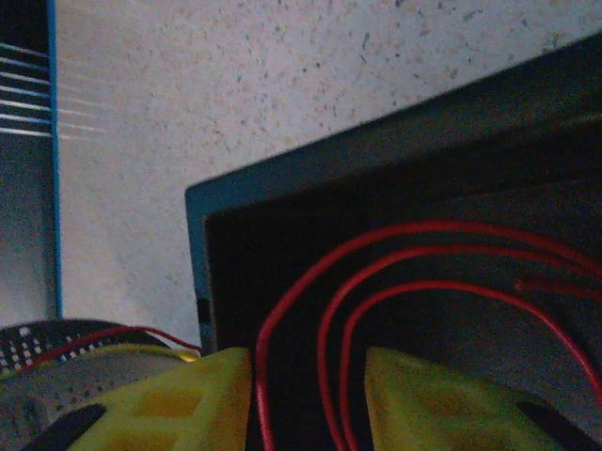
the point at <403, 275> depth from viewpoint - 0.138 meters
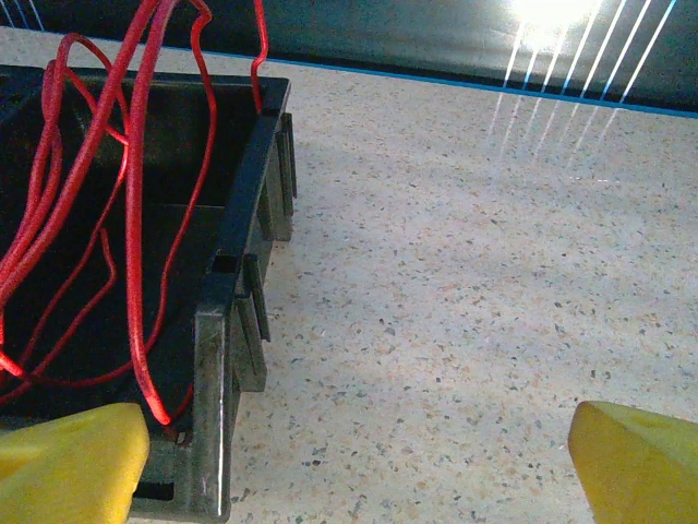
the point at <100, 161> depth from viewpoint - 0.231 meters
